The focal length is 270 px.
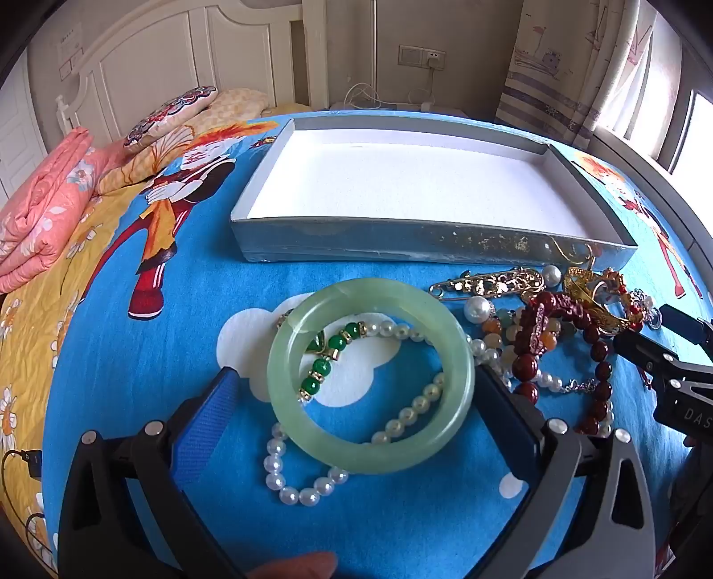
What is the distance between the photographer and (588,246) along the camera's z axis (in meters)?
0.131

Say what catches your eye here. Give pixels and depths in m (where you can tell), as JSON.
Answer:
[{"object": "shallow grey cardboard box", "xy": [402, 242], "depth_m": 0.140}, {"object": "pale green jade bangle", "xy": [370, 377]}]

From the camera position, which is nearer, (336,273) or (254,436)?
(254,436)

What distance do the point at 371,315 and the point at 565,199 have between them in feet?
0.787

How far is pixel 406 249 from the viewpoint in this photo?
0.144 m

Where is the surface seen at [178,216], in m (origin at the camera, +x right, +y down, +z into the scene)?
(-0.150, -0.065, 0.191)

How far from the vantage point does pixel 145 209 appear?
0.201 metres

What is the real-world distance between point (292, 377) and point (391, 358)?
0.047m

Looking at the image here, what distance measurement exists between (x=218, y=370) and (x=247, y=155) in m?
0.233

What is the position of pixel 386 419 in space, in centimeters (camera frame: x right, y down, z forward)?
(1.3, 5.2, 10.5)

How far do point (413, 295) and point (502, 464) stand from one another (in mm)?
85

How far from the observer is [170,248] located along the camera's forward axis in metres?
0.167

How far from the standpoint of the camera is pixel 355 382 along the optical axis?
0.376 ft

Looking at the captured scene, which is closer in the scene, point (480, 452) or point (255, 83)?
point (480, 452)

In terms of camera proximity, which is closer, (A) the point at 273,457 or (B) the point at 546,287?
(A) the point at 273,457

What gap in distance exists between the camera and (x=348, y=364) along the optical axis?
0.119 m

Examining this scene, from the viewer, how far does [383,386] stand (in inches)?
4.47

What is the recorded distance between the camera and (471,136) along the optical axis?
23.5cm
